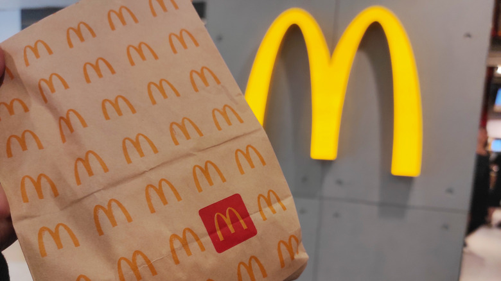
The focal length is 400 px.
Input: Does the yellow golden arches sign fit in 100 centimetres of space side to side? (yes/no)
Output: Yes.
Input: From this vantage point, how far off is the yellow golden arches sign? Roughly is fine. Write numbers in words.
Output: One hundred thirty-six centimetres.
